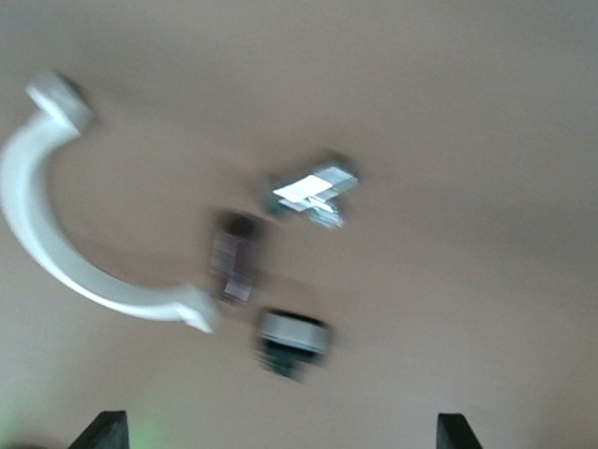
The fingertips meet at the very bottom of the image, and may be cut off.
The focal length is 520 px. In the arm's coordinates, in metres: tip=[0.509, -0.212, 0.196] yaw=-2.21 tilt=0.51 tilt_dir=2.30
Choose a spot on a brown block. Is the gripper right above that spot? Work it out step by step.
Brown block: at (236, 255)
Spot straight below the gripper: (329, 176)
Offset right in the picture ≈ -0.064 m
Offset up in the picture ≈ -0.060 m
Picture right, in the arm's axes = (cos(yaw), sin(yaw)) = (cos(-2.21), sin(-2.21)) = (-0.597, -0.803)
Picture up, in the arm's axes = (-sin(yaw), cos(yaw)) = (0.803, -0.597)
Move = offset right × picture right + offset up × picture up = -0.064 × (-0.597, -0.803) + (-0.060) × (0.803, -0.597) = (-0.010, 0.087) m
Goal = tip + move = (0.509, -0.212) + (-0.010, 0.087) = (0.499, -0.125) m
Length of the move = √((-0.010)² + 0.087²) = 0.088 m
Lined up (within 0.02 m)? 0.088 ≥ 0.02, so no
